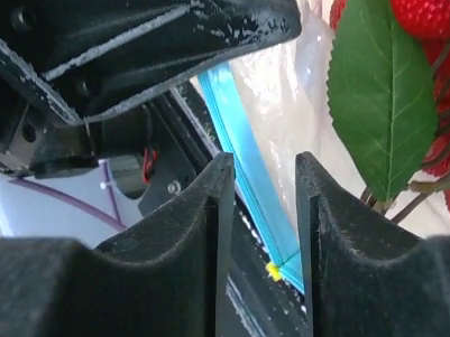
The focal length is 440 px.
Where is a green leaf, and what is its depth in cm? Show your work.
Location: (380, 101)
Edges: (328, 88), (433, 77)
Apparent size = sqrt((433 - 328)**2 + (88 - 77)**2) = 106 px
Physical size ~ 3.6 cm
Depth = focal length * physical size / apparent size = 440 * 3.6 / 106 = 14.9 cm
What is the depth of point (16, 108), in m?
0.135
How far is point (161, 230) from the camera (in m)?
0.081
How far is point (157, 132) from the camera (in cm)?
45.9
